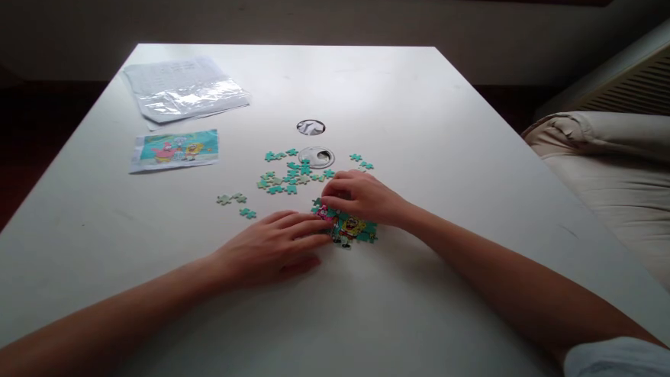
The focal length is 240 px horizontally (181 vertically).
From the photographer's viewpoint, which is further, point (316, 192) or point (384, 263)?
point (316, 192)

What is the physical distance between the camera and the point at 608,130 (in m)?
1.057

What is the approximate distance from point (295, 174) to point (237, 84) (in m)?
0.357

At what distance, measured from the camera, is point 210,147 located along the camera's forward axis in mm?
422

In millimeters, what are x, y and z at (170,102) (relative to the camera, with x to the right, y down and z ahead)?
(-361, -248, 460)

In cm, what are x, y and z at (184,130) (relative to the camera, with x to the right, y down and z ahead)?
(-30.3, -15.3, 43.5)

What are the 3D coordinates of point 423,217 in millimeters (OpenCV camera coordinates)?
(108, 45, 315)

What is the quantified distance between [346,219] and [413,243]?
10.5 cm

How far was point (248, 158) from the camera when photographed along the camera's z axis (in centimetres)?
42.0

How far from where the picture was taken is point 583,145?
1.125 metres

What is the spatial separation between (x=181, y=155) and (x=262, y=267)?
1.008ft

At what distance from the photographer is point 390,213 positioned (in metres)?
0.319

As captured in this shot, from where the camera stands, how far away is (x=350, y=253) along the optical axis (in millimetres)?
357

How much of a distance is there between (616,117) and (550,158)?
0.969 feet

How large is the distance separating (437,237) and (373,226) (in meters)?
0.095

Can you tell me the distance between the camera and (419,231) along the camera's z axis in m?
0.323

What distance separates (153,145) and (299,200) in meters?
0.316

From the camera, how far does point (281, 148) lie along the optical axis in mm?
441

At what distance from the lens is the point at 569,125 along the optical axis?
44.07 inches
